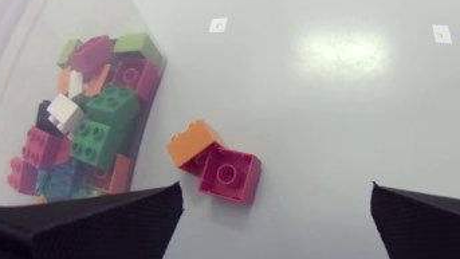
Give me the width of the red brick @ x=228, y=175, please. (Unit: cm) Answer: 3.7 cm
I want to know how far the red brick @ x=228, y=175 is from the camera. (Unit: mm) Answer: 197 mm
